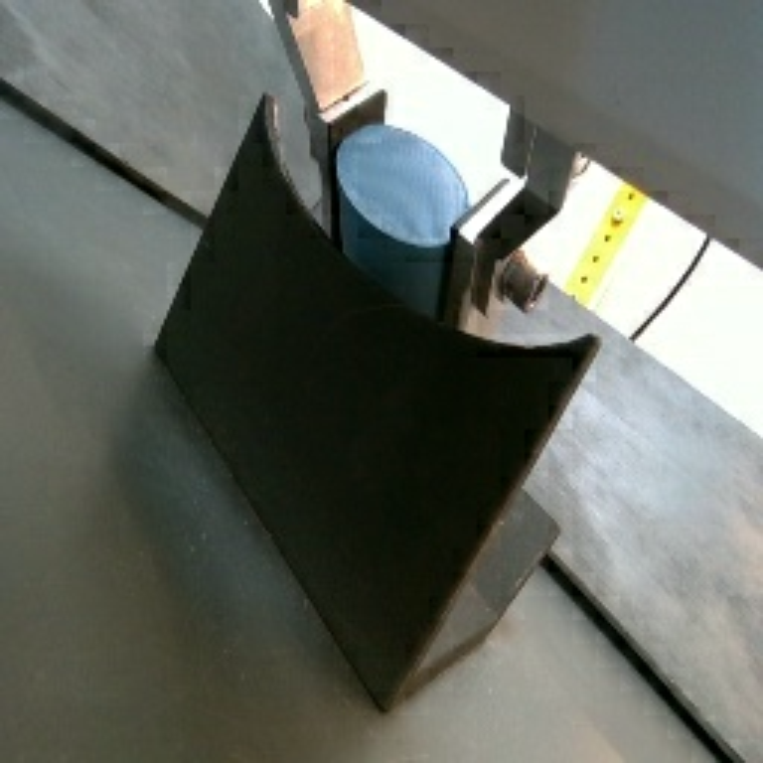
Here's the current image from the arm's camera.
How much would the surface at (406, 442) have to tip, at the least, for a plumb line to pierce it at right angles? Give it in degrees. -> 90
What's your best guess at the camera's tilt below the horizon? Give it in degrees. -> 8
